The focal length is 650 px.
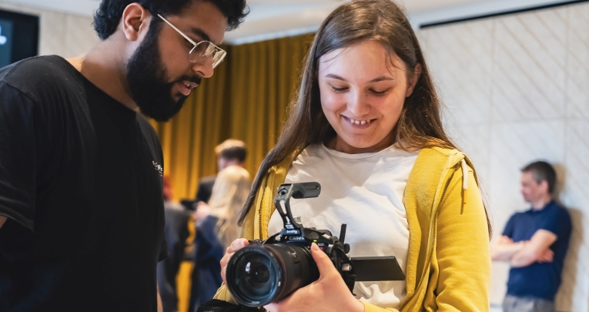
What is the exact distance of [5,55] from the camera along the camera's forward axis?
495 centimetres

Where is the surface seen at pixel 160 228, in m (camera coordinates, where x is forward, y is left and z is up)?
(1.55, 0.32, -0.17)

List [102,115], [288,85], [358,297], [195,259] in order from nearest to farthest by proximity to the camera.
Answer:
[358,297], [102,115], [195,259], [288,85]

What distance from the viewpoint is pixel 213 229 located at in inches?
165

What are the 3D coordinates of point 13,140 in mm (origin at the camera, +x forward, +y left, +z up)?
(1168, 508, 28)

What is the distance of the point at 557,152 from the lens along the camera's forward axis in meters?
4.41

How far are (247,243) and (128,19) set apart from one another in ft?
2.04

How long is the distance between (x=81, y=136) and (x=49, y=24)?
439 cm

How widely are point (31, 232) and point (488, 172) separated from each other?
13.1 feet

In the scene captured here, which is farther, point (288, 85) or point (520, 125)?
point (288, 85)

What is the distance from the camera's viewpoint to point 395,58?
3.96ft

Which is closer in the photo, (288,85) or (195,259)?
(195,259)

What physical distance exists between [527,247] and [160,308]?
9.31ft

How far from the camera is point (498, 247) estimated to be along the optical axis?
4027mm

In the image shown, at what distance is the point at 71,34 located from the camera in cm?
538

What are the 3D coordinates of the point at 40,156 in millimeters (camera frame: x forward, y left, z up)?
(1227, 482, -1)

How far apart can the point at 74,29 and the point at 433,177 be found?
4860mm

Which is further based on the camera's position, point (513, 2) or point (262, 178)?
point (513, 2)

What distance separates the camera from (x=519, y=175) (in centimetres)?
455

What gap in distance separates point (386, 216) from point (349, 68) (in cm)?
28

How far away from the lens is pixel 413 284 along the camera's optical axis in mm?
1101

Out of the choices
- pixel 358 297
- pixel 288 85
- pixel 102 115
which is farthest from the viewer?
pixel 288 85

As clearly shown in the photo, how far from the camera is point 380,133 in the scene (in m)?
1.24
